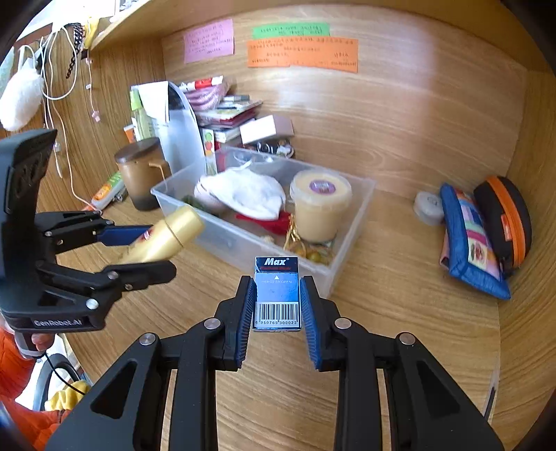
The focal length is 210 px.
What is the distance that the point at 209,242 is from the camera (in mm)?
250

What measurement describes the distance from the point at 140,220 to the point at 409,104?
0.495 m

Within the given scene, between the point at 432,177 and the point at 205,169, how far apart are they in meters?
0.398

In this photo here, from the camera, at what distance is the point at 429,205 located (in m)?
0.294

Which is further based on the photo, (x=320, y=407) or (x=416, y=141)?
(x=416, y=141)

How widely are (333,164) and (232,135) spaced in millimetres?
198

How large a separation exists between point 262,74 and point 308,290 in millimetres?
405

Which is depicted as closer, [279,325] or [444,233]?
[279,325]

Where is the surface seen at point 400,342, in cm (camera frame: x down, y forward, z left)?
(4.1, 6.1, -4.6)

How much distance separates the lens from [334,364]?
0.063 metres

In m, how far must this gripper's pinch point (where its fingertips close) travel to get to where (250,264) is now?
0.095

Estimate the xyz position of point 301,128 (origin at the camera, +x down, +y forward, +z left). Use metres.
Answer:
(-0.194, 0.374, -0.051)

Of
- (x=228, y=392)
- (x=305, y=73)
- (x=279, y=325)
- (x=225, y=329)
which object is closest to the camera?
(x=225, y=329)

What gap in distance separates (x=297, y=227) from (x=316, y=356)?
0.632 feet

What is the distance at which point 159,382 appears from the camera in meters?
0.052

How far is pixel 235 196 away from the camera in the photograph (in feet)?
0.835

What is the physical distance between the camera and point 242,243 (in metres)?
0.199

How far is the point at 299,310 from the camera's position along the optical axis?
4.20 inches

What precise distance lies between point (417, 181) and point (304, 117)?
0.240 metres

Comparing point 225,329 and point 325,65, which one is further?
point 325,65

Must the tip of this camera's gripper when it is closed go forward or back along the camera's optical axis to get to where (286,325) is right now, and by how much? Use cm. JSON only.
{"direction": "back", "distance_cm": 2.5}

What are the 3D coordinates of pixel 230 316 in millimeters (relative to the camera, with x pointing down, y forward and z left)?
(34, 79, 18)

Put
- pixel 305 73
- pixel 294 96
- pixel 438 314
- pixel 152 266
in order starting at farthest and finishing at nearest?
pixel 294 96
pixel 305 73
pixel 438 314
pixel 152 266

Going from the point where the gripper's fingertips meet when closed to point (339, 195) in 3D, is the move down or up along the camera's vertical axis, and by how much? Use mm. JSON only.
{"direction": "up", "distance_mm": 73}

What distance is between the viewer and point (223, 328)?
0.073 meters

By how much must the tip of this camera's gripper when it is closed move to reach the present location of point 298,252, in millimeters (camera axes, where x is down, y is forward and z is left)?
(-12, 114, -26)

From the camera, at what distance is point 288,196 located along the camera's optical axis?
34.9 cm
